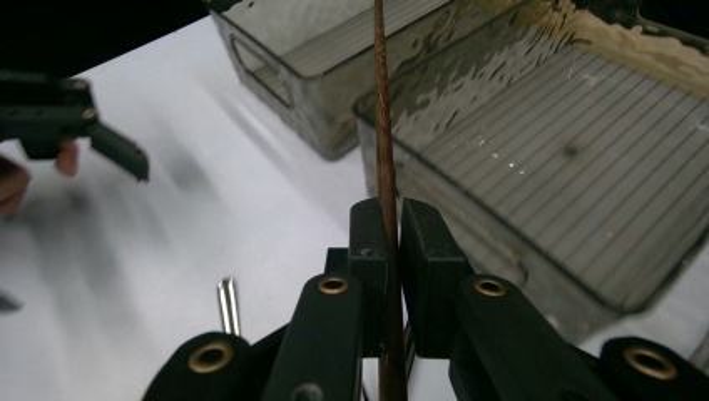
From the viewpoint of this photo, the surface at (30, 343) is 8.7 inches away.
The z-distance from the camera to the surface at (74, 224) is 10.7 inches.
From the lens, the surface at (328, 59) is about 13.8 inches away.
